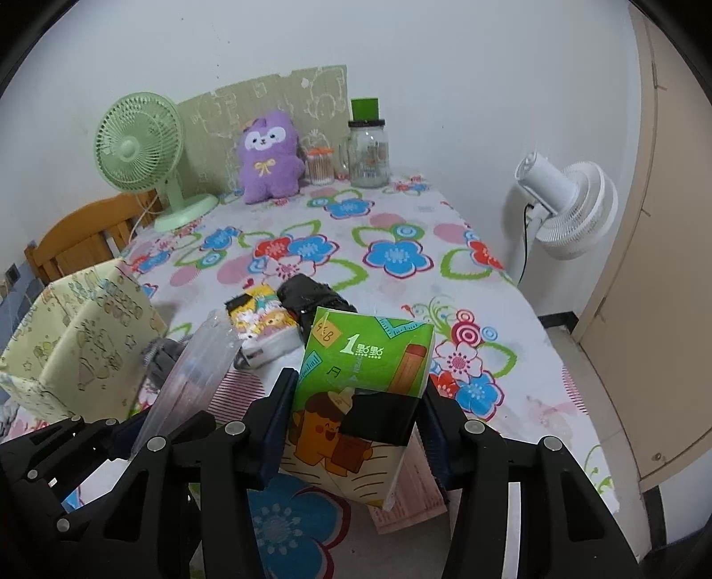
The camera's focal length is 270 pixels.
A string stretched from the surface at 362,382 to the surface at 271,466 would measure 42mm.
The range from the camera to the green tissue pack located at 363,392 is 92mm.
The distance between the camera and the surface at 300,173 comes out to 516mm.
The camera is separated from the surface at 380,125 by 435mm.
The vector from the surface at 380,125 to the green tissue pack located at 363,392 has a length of 505mm.
